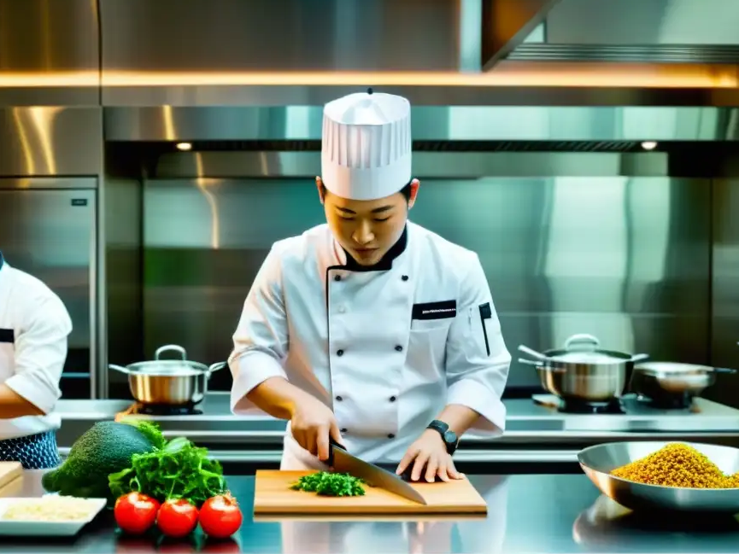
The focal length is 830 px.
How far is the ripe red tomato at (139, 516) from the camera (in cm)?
145.0
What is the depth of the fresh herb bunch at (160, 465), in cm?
151.9
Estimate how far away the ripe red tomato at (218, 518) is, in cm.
143.5
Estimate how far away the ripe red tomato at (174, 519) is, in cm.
143.7
